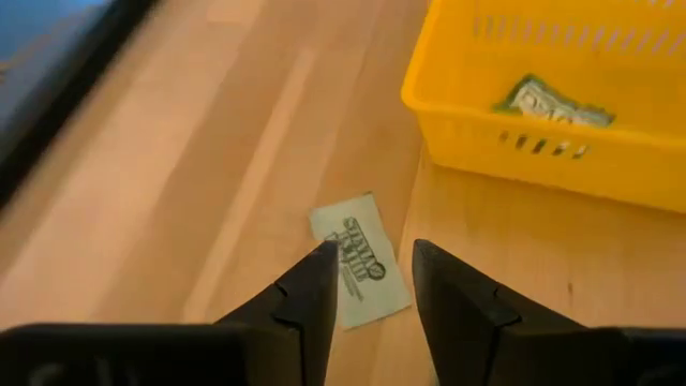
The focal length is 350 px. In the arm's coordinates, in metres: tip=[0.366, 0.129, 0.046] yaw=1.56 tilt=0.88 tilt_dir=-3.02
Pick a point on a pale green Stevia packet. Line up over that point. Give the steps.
Pale green Stevia packet: pixel (534, 101)
Going straight down, the gripper lands at: (387, 296)
Gap right in the image ≈ 0.079 m
Gap up in the image ≈ 0.089 m
Image right, in the arm's axes = (cos(yaw), sin(yaw)) = (cos(1.56), sin(1.56)) = (0.011, 1.000)
Image up, in the arm's axes = (-sin(yaw), cos(yaw)) = (-1.000, 0.011)
Move = gap right * image right + gap up * image up = 0.079 * (0.011, 1.000) + 0.089 * (-1.000, 0.011) = (-0.088, 0.080) m
New position = tip + move = (0.366, 0.129) + (-0.088, 0.080) = (0.278, 0.209) m
Distance to move = sqrt((-0.088)^2 + 0.080^2) = 0.119 m
Already lined up (within 0.02 m)? 0.119 >= 0.02, so no
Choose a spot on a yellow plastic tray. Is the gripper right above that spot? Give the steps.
Yellow plastic tray: pixel (601, 47)
Going straight down, the gripper lands at: (387, 296)
Gap right in the image ≈ 0.122 m
Gap up in the image ≈ 0.121 m
Image right, in the arm's axes = (cos(yaw), sin(yaw)) = (cos(1.56), sin(1.56)) = (0.011, 1.000)
Image up, in the arm's axes = (-sin(yaw), cos(yaw)) = (-1.000, 0.011)
Move = gap right * image right + gap up * image up = 0.122 * (0.011, 1.000) + 0.121 * (-1.000, 0.011) = (-0.120, 0.123) m
New position = tip + move = (0.366, 0.129) + (-0.120, 0.123) = (0.246, 0.252) m
Distance to move = sqrt((-0.120)^2 + 0.123^2) = 0.172 m
Lined up (within 0.02 m)? 0.172 >= 0.02, so no
